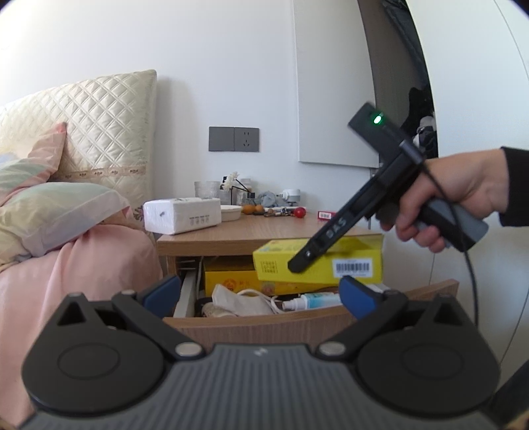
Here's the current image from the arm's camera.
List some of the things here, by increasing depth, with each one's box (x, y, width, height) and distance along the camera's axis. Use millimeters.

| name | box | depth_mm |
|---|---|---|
| white tissue pack | [143, 197, 79, 38] | 392 |
| white cable | [237, 289, 48, 25] | 395 |
| white blue tube | [283, 292, 59, 19] | 399 |
| white bowl | [221, 205, 21, 17] | 574 |
| small red box | [317, 211, 19, 10] | 603 |
| red ball | [293, 207, 13, 11] | 640 |
| clear glass cup | [194, 181, 27, 17] | 697 |
| small orange fruit | [242, 204, 14, 11] | 706 |
| gray wall socket | [209, 127, 26, 24] | 788 |
| gray wall socket | [234, 127, 25, 25] | 807 |

